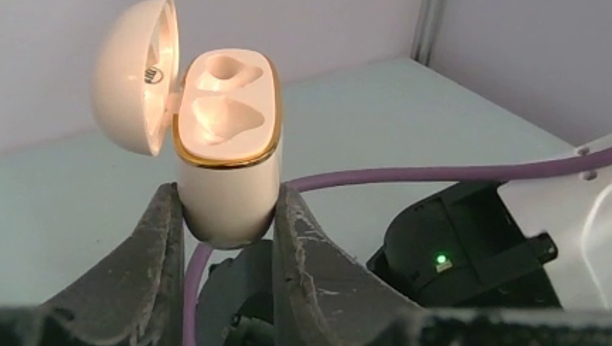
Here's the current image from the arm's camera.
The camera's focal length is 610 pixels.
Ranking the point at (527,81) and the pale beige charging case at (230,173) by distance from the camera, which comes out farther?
The point at (527,81)
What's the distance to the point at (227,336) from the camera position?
About 11 inches
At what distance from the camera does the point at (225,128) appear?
About 5 inches
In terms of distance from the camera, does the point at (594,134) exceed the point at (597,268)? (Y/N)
Y
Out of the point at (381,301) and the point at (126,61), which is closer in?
The point at (381,301)
